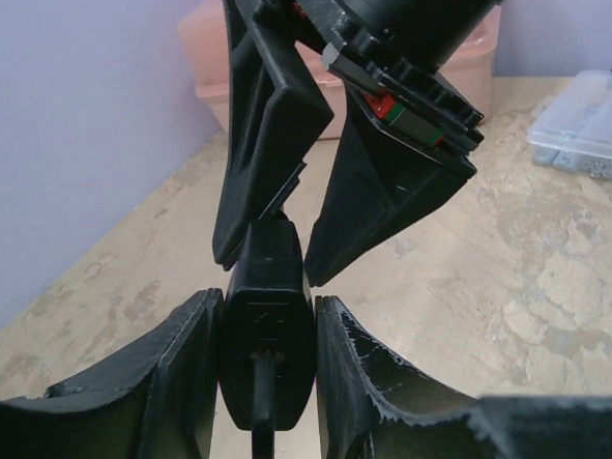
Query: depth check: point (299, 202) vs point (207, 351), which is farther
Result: Point (299, 202).
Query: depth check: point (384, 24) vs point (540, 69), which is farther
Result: Point (540, 69).
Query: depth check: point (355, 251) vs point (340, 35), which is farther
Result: Point (355, 251).
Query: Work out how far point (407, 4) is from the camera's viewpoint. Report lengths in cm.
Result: 15.3 cm.
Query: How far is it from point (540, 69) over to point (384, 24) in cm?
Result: 61.8 cm.
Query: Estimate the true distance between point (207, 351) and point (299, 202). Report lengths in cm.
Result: 47.8 cm.
